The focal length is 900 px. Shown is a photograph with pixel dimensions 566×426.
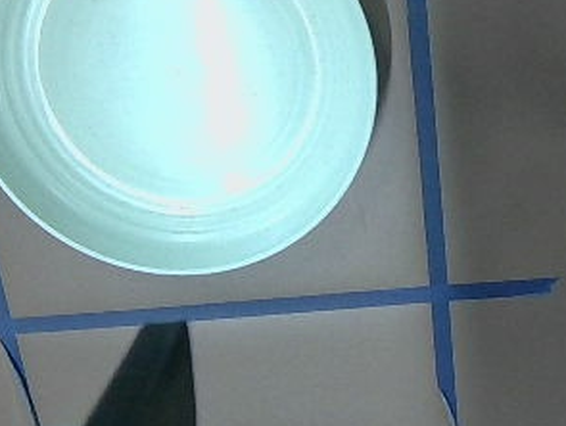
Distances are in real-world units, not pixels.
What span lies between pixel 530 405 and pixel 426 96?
191 millimetres

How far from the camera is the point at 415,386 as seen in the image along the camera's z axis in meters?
0.507

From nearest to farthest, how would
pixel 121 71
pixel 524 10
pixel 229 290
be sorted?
pixel 524 10 < pixel 121 71 < pixel 229 290

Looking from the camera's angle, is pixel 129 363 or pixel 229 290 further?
pixel 229 290

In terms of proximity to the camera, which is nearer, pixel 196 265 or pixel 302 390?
pixel 196 265

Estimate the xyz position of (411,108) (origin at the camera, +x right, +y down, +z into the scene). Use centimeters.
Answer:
(6.3, -5.2, 44.0)

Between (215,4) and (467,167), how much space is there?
5.84 inches

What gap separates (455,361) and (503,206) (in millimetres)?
96

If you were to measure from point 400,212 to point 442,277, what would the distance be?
0.145ft

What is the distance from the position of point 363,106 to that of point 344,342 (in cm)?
14.4

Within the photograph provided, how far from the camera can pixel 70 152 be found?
46.4 cm

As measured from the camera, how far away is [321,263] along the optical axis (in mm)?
482

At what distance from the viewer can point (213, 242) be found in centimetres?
46.7

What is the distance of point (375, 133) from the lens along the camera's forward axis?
17.61 inches

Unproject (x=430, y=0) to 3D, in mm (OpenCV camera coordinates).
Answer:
(70, -101, 416)

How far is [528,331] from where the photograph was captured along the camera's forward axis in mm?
484

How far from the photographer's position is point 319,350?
0.504m

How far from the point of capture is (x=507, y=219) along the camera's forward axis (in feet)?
1.503

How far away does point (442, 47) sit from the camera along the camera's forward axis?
0.425 metres

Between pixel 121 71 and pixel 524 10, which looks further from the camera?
pixel 121 71

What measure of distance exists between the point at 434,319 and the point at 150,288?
0.154 m

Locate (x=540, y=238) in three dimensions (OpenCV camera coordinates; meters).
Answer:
(0.134, 0.014, 0.461)

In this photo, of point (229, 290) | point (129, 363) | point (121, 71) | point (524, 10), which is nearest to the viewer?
point (129, 363)
